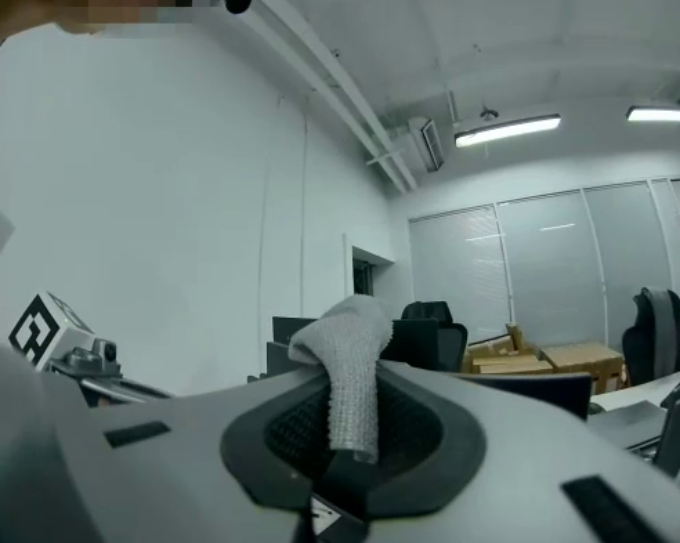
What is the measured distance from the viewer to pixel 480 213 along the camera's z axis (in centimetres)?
232.0

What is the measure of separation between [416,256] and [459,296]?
2.586 ft

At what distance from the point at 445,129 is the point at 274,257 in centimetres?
302.7

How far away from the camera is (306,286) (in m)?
1.415

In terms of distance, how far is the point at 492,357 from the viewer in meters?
1.861

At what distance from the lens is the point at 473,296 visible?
2.295m

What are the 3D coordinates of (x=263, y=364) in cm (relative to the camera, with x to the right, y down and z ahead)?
(-42.0, 50.3, 106.8)

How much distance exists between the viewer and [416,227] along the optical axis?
281.1 centimetres

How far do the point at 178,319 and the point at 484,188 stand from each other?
10.761 feet

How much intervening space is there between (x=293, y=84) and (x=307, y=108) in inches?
9.92

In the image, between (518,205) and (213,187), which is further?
(518,205)

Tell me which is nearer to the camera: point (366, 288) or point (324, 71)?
point (324, 71)

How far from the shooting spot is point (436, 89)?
1838 mm

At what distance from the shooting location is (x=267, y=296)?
1.150m

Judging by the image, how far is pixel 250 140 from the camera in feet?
3.663

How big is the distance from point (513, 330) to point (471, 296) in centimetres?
66.3

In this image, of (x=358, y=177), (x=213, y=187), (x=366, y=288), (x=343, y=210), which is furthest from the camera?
(x=366, y=288)

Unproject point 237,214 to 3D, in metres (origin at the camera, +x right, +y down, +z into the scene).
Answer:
(-0.549, -0.295, 1.036)

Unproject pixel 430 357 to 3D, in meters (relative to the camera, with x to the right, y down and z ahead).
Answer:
(0.236, 0.229, 0.504)

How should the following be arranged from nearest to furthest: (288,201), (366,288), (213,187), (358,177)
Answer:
(213,187) < (288,201) < (358,177) < (366,288)

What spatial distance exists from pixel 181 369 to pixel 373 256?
2113 millimetres

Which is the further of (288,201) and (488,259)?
(488,259)

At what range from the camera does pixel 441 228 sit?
8.565 ft
